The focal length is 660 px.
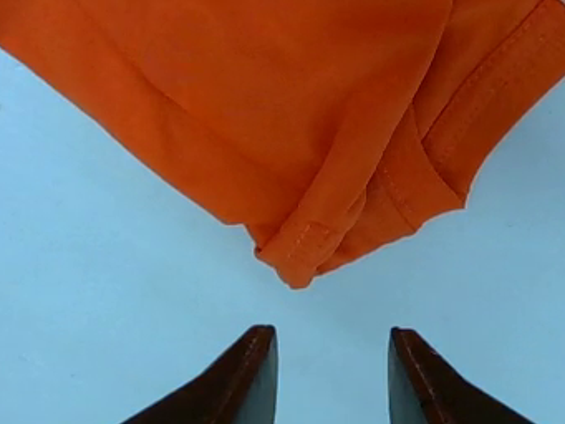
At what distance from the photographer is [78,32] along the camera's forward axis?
0.213 m

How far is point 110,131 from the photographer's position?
0.227 meters

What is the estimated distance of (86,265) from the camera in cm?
26.9

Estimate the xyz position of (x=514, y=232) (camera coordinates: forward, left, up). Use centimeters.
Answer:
(26.9, -9.8, -0.9)

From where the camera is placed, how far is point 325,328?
0.294 meters

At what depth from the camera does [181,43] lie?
0.216 meters

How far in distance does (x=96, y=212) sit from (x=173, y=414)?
176mm

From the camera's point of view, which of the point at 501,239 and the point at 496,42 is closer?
the point at 496,42

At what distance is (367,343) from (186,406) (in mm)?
217

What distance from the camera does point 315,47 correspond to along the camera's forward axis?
0.216 m

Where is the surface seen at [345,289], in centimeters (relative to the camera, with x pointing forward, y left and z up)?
(28.2, -2.8, -3.4)

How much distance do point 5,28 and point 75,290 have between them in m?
0.111

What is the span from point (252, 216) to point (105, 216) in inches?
2.40

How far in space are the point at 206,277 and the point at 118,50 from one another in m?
0.101

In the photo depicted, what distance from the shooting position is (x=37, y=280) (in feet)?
0.895

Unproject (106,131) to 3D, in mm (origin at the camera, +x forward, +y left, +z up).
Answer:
(228, 59, 27)

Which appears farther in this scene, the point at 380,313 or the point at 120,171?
the point at 380,313

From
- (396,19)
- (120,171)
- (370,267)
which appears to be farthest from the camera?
(370,267)

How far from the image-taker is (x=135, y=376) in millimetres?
306

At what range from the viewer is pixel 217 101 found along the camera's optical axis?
0.736 feet

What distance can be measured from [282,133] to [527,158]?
98 mm

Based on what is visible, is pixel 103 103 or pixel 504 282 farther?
pixel 504 282

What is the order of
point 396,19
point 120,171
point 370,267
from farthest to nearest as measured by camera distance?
point 370,267
point 120,171
point 396,19
